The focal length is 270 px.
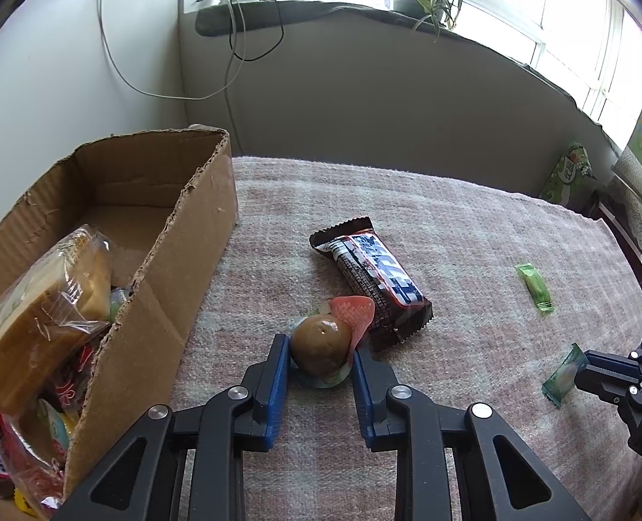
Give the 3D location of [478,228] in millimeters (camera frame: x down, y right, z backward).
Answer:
(-29, 135, -201)

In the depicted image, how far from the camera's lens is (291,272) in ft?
0.50

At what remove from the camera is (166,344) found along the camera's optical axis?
0.300 feet

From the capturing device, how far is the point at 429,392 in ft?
0.38

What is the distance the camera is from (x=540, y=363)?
0.12 meters

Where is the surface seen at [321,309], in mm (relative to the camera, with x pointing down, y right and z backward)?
(23, 0, -124)

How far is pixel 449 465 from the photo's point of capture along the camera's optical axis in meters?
0.09

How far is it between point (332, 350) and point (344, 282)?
5.3 cm

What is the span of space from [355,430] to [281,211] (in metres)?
0.14

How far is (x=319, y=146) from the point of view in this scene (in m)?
0.61

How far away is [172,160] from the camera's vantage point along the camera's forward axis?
15.0 cm

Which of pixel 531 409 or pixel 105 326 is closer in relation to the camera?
pixel 105 326

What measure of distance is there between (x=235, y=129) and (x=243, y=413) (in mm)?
636

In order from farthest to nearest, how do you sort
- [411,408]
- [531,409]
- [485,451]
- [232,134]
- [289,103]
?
[232,134], [289,103], [531,409], [411,408], [485,451]

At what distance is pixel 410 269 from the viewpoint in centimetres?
16.4

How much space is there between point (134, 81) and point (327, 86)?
1.281ft

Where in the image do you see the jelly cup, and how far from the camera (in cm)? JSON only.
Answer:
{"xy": [322, 350], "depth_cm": 10.5}

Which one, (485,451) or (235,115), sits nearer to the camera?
(485,451)
